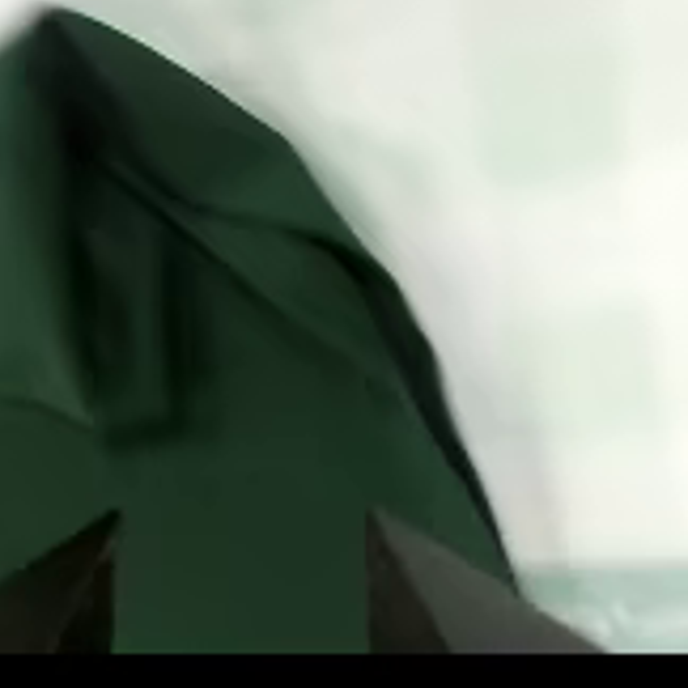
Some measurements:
- dist the surface at (231, 282) to the surface at (2, 503) (millimetres): 134
- the surface at (643, 222) z-depth (millimetres): 283
- the surface at (112, 218) depth (millimetres): 342
